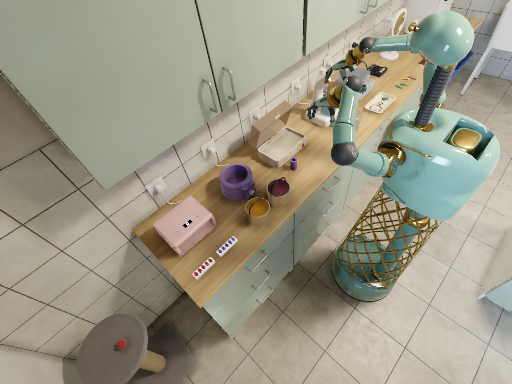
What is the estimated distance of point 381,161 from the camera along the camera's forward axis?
832mm

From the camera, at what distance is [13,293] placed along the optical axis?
1.011 m

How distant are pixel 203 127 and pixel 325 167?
642 millimetres

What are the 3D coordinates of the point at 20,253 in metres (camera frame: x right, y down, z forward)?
(-0.836, 0.218, 0.955)

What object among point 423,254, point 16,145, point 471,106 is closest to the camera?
point 16,145

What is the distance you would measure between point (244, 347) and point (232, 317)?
360mm

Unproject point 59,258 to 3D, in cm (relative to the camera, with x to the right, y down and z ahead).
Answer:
(-78.6, 26.6, 107.7)

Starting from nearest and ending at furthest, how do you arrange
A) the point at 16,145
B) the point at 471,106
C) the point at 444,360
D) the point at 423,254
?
1. the point at 16,145
2. the point at 444,360
3. the point at 423,254
4. the point at 471,106

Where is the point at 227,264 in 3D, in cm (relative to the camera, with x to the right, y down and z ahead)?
(-11.8, 29.9, 111.0)

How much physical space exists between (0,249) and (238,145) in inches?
43.03

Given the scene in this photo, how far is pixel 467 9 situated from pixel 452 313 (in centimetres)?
320.5

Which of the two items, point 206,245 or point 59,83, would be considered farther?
point 206,245

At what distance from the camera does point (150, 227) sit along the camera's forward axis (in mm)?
1265

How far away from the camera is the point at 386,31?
2.197 metres

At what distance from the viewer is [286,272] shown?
5.918 ft

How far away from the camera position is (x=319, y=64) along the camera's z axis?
5.676ft

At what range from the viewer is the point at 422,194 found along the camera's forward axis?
0.934 m

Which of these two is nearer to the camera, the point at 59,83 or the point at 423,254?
the point at 59,83

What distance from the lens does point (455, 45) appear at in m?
0.654

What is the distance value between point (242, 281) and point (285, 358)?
0.695m

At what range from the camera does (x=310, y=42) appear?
119.3cm

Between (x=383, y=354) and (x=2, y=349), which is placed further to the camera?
(x=383, y=354)

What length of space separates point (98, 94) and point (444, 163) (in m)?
0.997
